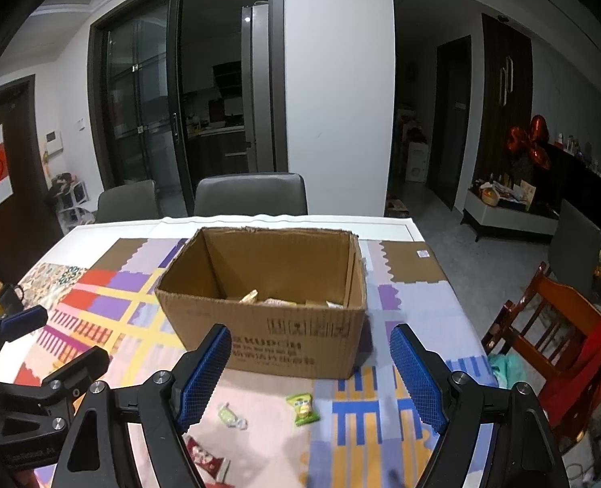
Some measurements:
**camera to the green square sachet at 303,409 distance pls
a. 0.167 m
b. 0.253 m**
b

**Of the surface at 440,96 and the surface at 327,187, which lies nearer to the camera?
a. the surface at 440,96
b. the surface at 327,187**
b

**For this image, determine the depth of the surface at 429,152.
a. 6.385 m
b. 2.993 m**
b

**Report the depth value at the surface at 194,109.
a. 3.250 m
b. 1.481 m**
a

